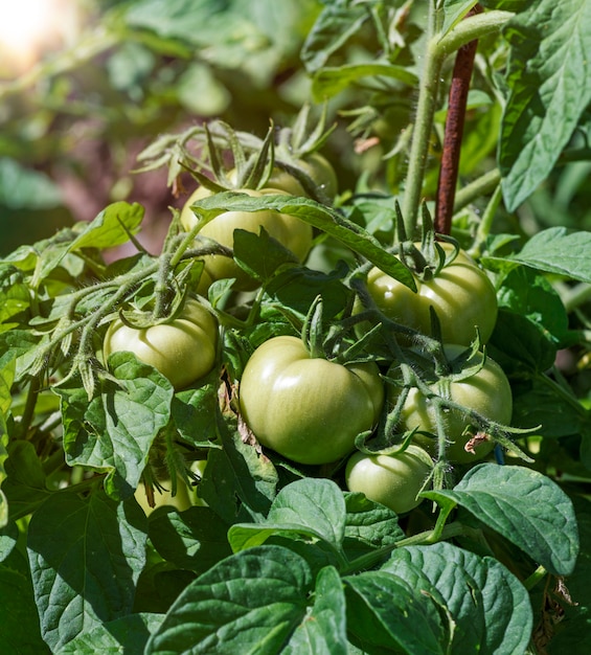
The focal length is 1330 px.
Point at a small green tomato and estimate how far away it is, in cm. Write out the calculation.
Location: (390, 477)
Opposite edges: (345, 477), (428, 476)
Size in the image = √((428 - 345)² + (477 - 476)²) = 83 px
Actual size ≈ 4.0 cm
Depth = focal length × actual size / size in the image = 1330 × 4.0 / 83 = 64.1 cm
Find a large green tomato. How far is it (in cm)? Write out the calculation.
Location: (308, 401)
Opposite edges: (241, 383), (377, 420)
Size in the image = √((377 - 241)² + (420 - 383)²) = 141 px
Actual size ≈ 6.8 cm
Depth = focal length × actual size / size in the image = 1330 × 6.8 / 141 = 64.1 cm
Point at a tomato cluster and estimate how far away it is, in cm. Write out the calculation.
Location: (358, 386)
Opposite edges: (116, 320), (505, 424)
Size in the image = √((505 - 116)² + (424 - 320)²) = 403 px
Actual size ≈ 19.9 cm
Depth = focal length × actual size / size in the image = 1330 × 19.9 / 403 = 65.7 cm
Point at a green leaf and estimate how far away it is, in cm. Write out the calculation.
Location: (317, 221)
Opposite edges: (204, 198), (411, 273)
Size in the image = √((411 - 204)² + (273 - 198)²) = 220 px
Actual size ≈ 10.6 cm
Depth = focal length × actual size / size in the image = 1330 × 10.6 / 220 = 64.1 cm
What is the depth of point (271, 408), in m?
0.65
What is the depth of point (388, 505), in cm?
64.5
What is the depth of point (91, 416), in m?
0.63
